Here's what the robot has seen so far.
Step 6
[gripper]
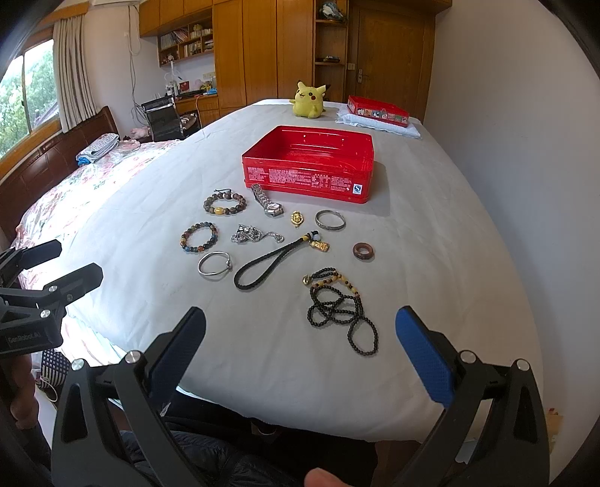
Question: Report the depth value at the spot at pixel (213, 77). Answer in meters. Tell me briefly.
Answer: I'd estimate 2.420 meters.

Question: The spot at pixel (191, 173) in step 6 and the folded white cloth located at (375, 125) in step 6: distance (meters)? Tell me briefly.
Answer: Around 0.707 meters.

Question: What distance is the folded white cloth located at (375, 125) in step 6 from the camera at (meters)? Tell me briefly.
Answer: Somewhere near 0.801 meters.

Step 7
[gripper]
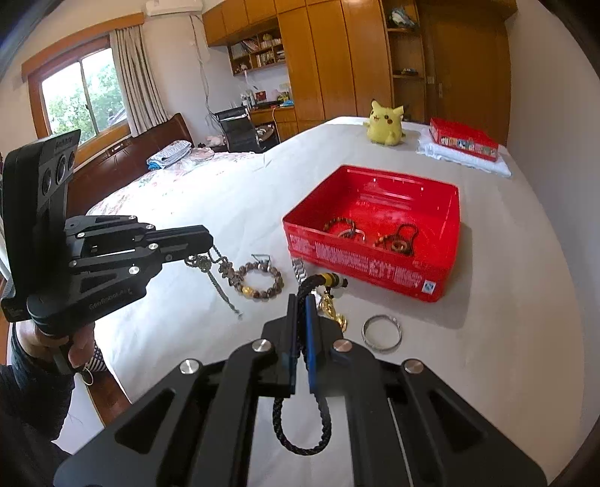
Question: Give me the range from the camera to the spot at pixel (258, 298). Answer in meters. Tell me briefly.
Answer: 0.323 meters or so.

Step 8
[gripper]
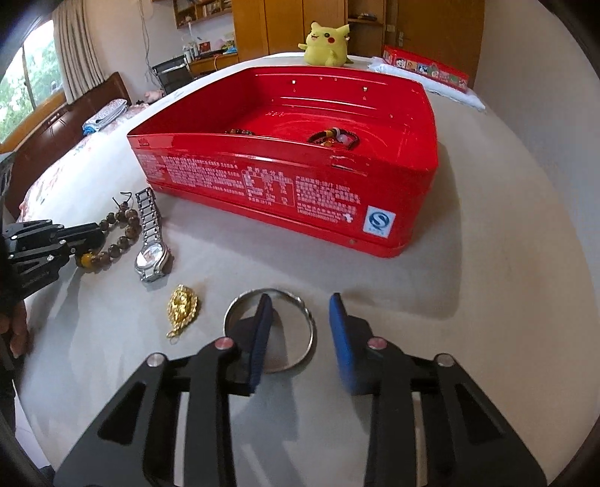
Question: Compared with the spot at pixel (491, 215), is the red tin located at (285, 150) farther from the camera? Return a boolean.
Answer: false

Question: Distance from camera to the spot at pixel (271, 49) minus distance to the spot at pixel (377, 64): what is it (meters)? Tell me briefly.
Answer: Around 1.050 meters deeper.

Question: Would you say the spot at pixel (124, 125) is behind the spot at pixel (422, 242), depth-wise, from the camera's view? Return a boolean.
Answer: true

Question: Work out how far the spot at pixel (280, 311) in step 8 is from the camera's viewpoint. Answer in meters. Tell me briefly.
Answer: Roughly 0.123 meters.

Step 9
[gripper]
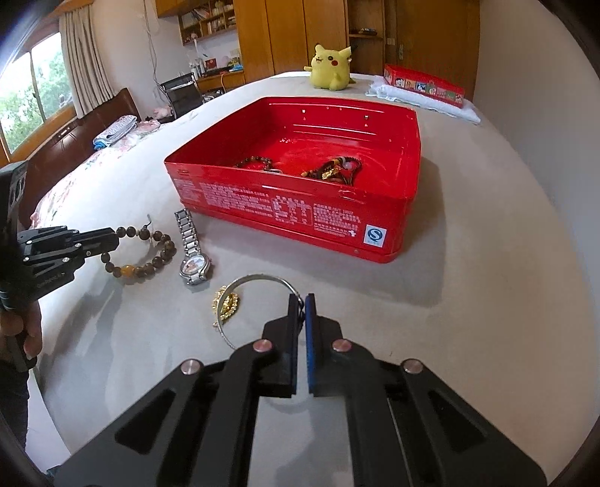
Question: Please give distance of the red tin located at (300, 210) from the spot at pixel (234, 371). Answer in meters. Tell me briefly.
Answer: The distance is about 0.133 meters.

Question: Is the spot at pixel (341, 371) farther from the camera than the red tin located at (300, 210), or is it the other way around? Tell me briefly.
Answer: The red tin located at (300, 210) is deeper.

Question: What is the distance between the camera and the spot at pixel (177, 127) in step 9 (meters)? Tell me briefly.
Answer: Somewhere near 0.494 meters.

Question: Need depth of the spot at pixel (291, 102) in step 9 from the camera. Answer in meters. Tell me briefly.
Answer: 0.326 meters, roughly.

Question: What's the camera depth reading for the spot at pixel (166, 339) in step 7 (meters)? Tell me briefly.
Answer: About 0.282 meters.

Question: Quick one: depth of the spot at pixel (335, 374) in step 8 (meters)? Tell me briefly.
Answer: I'd estimate 0.101 meters.

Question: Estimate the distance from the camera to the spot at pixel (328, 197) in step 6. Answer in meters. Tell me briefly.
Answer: About 0.424 meters.

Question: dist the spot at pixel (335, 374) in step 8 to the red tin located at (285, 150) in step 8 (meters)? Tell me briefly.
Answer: ~0.115 meters

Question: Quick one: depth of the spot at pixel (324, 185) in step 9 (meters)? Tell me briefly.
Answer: Roughly 0.150 meters.

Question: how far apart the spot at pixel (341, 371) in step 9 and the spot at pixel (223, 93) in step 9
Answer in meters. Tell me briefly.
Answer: Somewhere around 2.872 meters.

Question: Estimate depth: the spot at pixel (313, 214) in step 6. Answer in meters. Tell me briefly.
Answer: Approximately 0.388 meters.

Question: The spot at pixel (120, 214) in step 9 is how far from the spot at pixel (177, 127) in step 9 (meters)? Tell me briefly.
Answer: 0.356 meters

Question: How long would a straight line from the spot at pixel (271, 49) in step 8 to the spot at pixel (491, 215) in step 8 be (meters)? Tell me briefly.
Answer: Approximately 2.396 meters.

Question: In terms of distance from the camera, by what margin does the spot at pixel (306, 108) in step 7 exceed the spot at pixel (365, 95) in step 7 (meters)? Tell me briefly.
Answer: Approximately 0.412 meters.

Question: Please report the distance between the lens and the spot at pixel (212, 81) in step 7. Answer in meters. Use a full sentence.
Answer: The spot at pixel (212, 81) in step 7 sits about 2.466 meters away.

